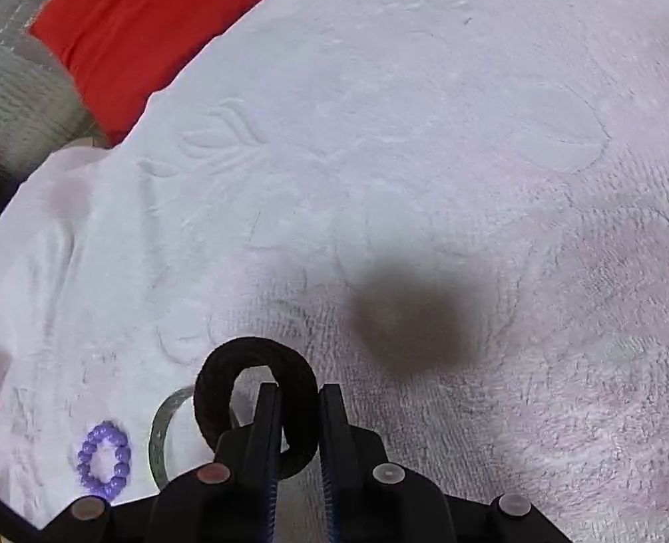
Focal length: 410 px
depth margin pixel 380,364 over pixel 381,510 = 7.7 centimetres
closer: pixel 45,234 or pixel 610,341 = Pixel 610,341
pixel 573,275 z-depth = 12.9 centimetres
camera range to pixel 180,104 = 39.8 centimetres
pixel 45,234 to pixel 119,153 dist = 14.5 centimetres
